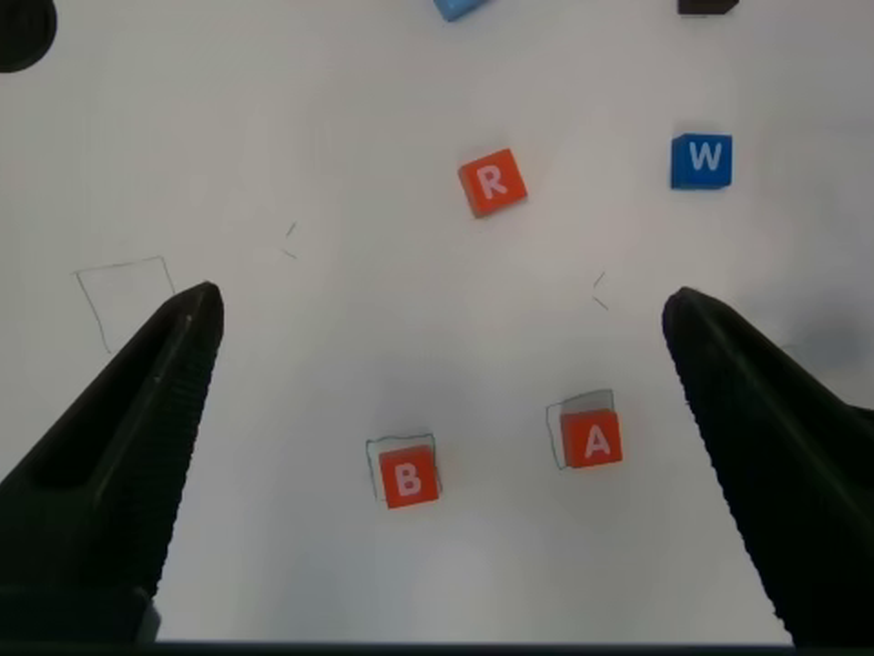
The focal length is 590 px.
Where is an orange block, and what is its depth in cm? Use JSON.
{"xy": [490, 175], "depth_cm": 33.0}
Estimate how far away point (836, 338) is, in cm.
36.6
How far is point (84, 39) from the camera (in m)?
0.327
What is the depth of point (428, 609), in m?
0.349
